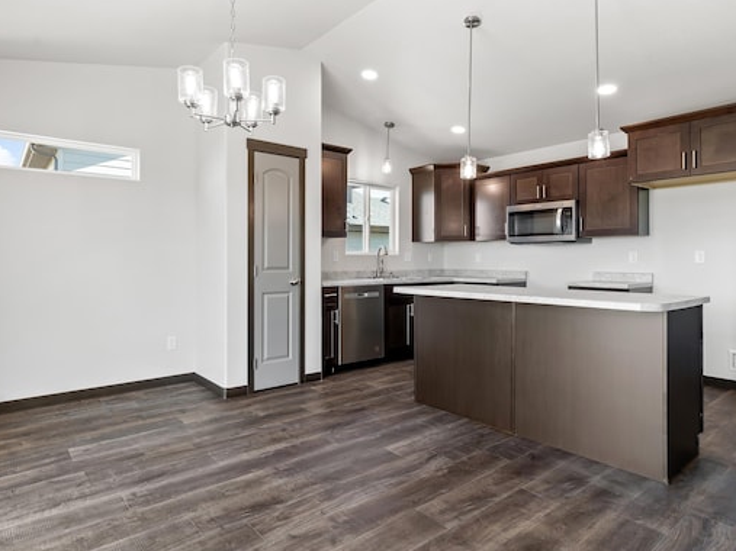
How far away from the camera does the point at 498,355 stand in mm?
3242

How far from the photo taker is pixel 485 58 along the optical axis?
4.04m

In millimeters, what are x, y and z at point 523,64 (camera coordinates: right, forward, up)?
(1316, 4047, 1808)

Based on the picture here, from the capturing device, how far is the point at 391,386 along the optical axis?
14.3 feet

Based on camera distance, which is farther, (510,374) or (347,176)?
(347,176)

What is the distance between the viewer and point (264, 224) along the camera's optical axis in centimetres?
410

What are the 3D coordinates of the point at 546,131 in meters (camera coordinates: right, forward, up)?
(1.96, 5.26, 1.60)

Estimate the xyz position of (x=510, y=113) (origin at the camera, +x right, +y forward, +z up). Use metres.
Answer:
(1.48, 4.95, 1.70)

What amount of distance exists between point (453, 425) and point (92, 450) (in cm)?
238

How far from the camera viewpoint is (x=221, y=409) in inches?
142

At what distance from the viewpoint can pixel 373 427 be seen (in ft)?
10.8

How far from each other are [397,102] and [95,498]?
14.6 ft

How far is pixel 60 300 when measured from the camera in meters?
3.61

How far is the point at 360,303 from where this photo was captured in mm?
4994

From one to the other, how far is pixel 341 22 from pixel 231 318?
2.64m

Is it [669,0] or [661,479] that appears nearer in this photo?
[661,479]

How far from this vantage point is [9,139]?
3.36m

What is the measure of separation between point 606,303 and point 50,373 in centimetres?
404

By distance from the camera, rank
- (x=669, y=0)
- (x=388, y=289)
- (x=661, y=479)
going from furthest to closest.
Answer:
(x=388, y=289)
(x=669, y=0)
(x=661, y=479)

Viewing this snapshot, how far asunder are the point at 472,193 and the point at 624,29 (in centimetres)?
280

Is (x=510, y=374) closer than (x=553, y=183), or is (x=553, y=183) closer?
(x=510, y=374)

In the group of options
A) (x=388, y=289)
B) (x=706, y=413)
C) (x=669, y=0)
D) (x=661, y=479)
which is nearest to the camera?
(x=661, y=479)

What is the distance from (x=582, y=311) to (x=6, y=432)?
3.83 meters
